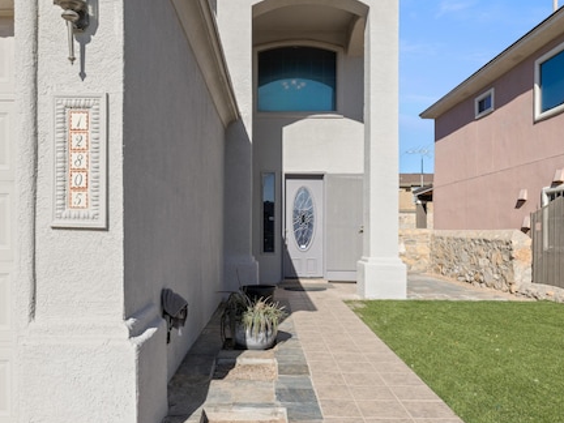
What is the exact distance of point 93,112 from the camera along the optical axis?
2.59m

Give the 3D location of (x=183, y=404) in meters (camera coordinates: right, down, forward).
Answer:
(-0.77, 1.50, 3.30)

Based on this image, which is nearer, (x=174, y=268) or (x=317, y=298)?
(x=174, y=268)

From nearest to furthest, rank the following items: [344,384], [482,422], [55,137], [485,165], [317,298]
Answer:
[55,137] → [482,422] → [344,384] → [317,298] → [485,165]

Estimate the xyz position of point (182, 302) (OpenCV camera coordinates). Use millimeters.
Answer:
(-839, 761, 3600)

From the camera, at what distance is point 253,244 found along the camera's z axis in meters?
10.7

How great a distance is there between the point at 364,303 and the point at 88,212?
21.7 ft

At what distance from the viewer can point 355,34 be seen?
10.7 meters

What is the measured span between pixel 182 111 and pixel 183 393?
107 inches

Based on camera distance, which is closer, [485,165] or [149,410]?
[149,410]

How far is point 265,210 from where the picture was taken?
35.7 feet

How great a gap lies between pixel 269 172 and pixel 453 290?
5185mm

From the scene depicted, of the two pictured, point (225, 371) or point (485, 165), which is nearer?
point (225, 371)

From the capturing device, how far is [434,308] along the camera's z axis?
8.02 m

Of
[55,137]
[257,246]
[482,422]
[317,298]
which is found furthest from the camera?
[257,246]

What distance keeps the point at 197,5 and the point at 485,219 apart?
38.2 ft

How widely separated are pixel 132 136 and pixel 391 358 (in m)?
3.65

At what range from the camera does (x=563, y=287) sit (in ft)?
31.0

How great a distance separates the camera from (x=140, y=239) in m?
2.94

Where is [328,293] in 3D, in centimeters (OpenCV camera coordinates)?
(98, 176, 946)

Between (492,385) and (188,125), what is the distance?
13.1 ft

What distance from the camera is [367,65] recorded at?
921cm

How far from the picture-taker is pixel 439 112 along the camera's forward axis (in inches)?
676
